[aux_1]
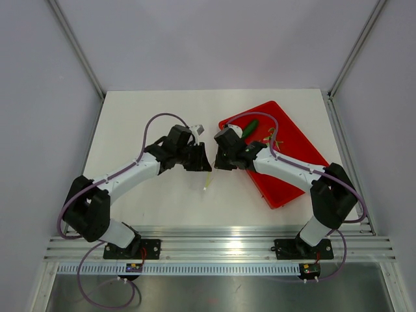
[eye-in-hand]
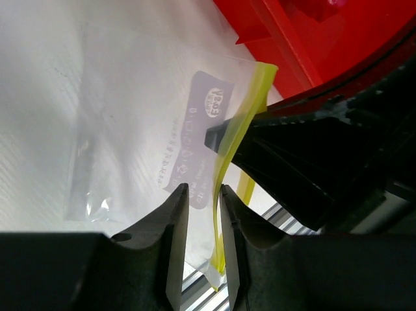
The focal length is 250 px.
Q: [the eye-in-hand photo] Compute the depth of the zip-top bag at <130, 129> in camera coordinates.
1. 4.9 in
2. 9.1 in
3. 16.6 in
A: 2.
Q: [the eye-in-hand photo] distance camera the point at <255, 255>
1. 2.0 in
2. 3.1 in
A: 1.
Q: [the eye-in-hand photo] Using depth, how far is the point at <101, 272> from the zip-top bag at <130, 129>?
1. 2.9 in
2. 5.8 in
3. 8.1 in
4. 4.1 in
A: 3.
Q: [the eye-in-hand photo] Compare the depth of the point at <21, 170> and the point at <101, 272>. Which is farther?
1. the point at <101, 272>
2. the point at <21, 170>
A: 2.
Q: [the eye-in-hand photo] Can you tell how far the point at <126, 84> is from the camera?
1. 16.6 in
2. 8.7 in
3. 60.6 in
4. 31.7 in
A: 2.
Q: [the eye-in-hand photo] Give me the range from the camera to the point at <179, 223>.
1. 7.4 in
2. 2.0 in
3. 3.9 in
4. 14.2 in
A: 3.
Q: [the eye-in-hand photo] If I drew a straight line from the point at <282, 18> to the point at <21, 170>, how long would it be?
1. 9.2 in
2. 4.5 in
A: 1.
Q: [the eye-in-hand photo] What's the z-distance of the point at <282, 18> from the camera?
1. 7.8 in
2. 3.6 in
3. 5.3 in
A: 1.
